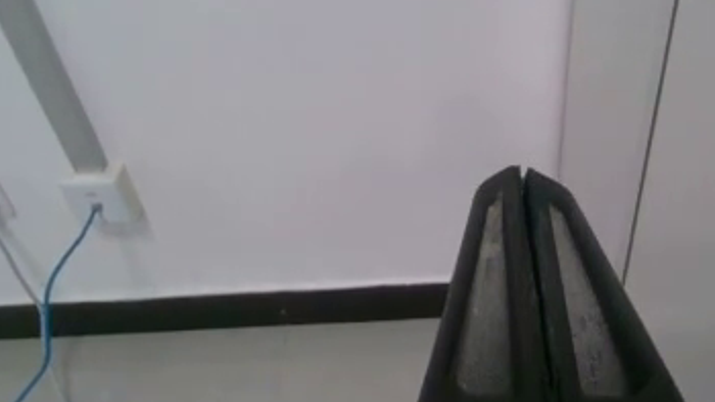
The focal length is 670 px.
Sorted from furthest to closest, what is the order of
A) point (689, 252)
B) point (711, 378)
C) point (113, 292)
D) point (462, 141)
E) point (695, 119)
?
point (113, 292)
point (462, 141)
point (711, 378)
point (689, 252)
point (695, 119)

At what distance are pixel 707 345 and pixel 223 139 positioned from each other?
0.629 metres

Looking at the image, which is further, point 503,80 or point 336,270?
point 336,270

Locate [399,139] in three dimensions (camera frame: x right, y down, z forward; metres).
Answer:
(0.054, -0.078, 0.861)

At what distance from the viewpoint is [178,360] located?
1051mm

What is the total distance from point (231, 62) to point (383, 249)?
1.110 feet

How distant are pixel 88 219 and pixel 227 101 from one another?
0.257m

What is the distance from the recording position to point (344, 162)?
88.5cm

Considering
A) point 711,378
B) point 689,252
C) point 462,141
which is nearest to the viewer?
point 689,252

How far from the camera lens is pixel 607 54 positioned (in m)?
0.584

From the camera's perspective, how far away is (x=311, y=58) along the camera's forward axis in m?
0.802

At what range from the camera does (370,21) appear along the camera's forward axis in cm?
77.0

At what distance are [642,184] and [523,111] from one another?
1.005 feet

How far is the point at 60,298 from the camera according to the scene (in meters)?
1.060

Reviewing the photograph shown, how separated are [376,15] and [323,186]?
0.820 ft

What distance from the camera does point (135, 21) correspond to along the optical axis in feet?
2.591

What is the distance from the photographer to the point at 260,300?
1.032 m

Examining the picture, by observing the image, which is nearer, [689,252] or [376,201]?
[689,252]

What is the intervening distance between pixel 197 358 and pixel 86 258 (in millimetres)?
213

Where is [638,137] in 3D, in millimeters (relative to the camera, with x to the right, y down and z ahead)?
(221, -51, 503)

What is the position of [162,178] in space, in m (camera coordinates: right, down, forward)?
(-0.249, -0.028, 0.916)

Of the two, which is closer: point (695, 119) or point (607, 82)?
point (695, 119)

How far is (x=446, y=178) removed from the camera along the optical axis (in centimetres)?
89.3
